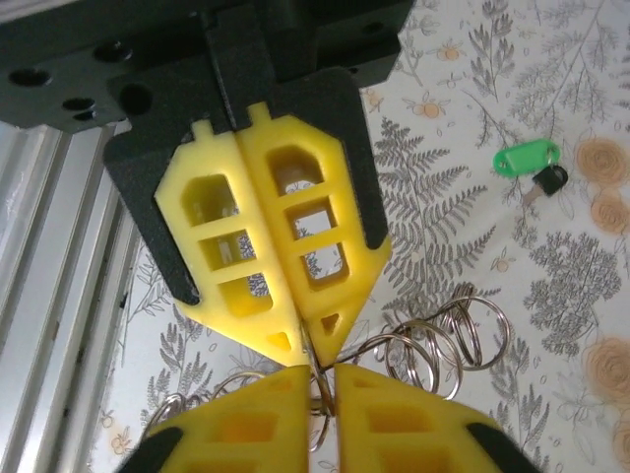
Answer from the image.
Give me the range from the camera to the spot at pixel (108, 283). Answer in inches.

9.9 inches

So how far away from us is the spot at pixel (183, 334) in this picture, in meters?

0.236 meters

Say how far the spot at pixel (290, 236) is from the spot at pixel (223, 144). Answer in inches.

0.9 inches

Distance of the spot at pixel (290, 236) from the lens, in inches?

3.3 inches

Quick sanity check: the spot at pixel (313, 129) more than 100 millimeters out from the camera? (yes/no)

No

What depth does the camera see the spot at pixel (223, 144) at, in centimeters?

7.6 centimeters

